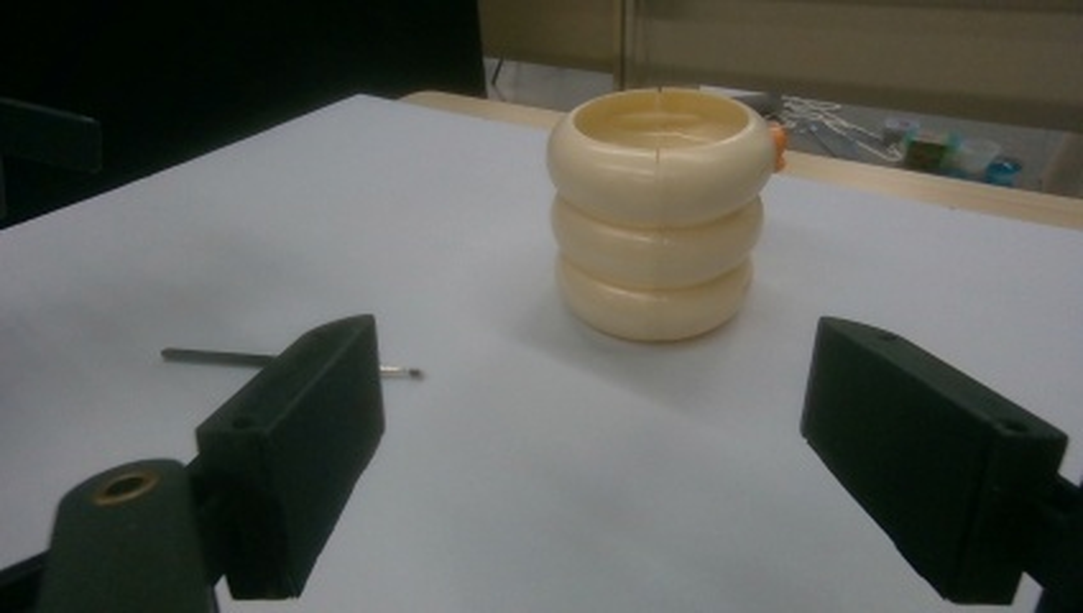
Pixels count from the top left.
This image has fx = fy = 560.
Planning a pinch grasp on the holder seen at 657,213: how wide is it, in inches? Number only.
3.8
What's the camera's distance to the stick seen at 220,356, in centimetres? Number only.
29.7
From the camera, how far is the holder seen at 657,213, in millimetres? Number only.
231
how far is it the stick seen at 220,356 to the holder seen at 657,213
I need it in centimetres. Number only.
24.0
